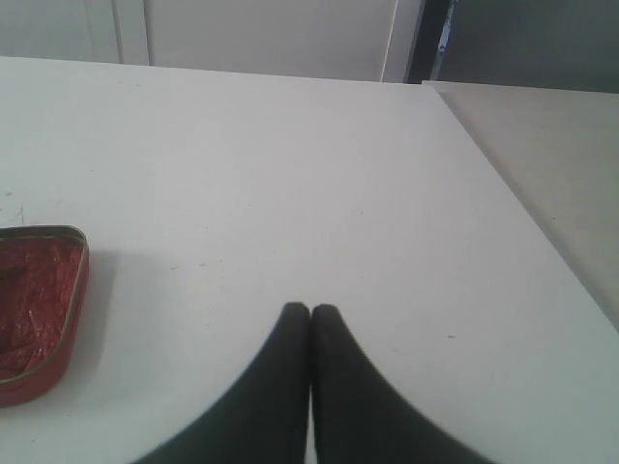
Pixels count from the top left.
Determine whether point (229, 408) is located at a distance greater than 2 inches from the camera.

yes

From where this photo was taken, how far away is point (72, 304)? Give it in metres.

0.259

